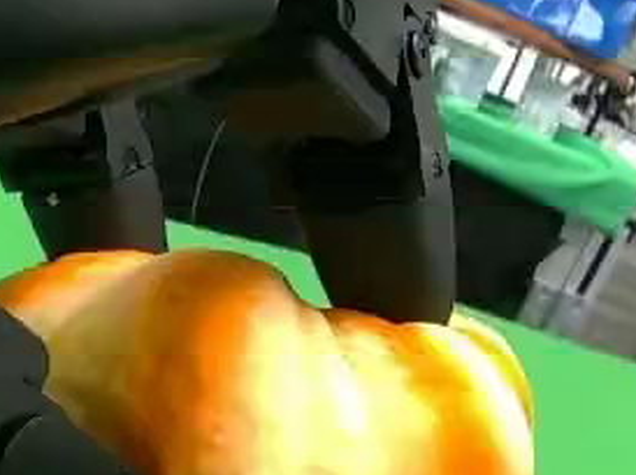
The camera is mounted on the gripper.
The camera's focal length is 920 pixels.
Operator: How far off is the spot at pixel (611, 235) from whoever took this picture? Roughly is fine.
Robot: 954 millimetres
Operator: what is distance of the spot at pixel (467, 202) to the camera
Roughly is fine.
Robot: 919 millimetres
Operator: What distance is the spot at pixel (477, 103) from the camera at? Roughly is fine.
Robot: 937 millimetres
Operator: Find the real distance, not the image one, between the spot at pixel (611, 235) and the spot at pixel (539, 186). Roughly is fine.
Robot: 104 millimetres
